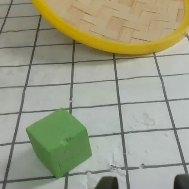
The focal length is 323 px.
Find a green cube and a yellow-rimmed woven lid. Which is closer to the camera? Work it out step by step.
Green cube: pixel (59, 142), depth ≈ 23.8 cm
Yellow-rimmed woven lid: pixel (115, 10), depth ≈ 41.8 cm
Compare the depths: 23.8 < 41.8
Closer: green cube
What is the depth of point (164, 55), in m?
0.381
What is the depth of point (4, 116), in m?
0.311
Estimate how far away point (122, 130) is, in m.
0.294
